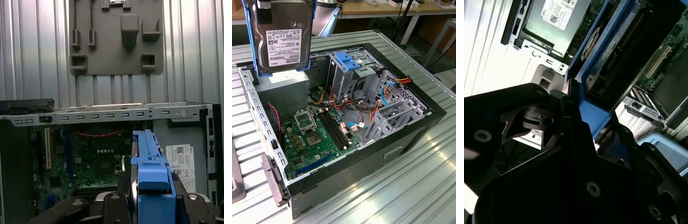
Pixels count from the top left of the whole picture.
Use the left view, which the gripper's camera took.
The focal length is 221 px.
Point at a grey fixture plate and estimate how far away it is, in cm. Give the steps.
Position in the image: (106, 44)
Edges: (69, 21), (162, 21)
Apparent size = 162 − 69 = 93 px
Physical size ≈ 20.4 cm
Depth = focal length × physical size ÷ apparent size = 221 × 20.4 ÷ 93 = 48.5 cm
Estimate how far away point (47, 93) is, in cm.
49.3
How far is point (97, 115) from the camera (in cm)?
32.2
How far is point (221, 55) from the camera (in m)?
0.501
